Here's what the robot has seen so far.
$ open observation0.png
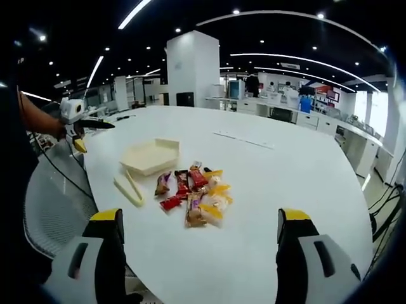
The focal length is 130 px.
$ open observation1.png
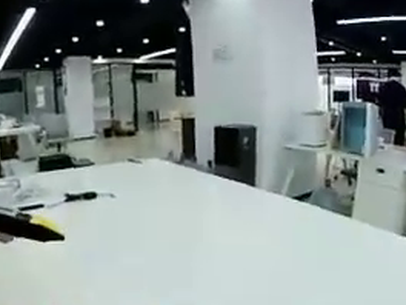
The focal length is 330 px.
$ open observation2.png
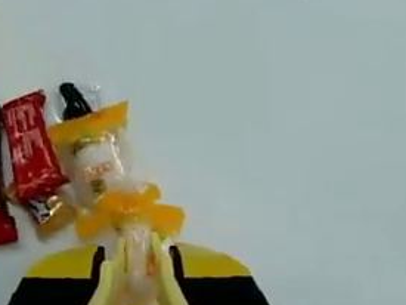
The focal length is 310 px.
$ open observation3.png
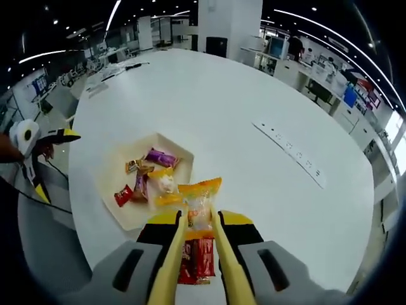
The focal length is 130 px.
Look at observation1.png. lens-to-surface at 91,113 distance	547.0cm
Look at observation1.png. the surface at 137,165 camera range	199.4cm
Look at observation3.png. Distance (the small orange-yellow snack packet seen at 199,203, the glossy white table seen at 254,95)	54.8cm
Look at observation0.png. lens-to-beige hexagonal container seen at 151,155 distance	45.8cm
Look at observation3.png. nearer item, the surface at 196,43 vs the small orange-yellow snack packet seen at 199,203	the small orange-yellow snack packet seen at 199,203
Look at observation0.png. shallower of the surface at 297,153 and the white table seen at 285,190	the white table seen at 285,190
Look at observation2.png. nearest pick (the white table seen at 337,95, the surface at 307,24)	the white table seen at 337,95
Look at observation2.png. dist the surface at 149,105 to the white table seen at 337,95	16.9cm
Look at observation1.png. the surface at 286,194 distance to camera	329.5cm
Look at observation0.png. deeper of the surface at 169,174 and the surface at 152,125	the surface at 152,125
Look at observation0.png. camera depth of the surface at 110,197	27.3cm
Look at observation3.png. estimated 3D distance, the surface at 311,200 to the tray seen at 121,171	46.8cm
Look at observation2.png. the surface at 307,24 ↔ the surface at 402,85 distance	13.1cm
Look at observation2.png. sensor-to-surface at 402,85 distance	29.8cm
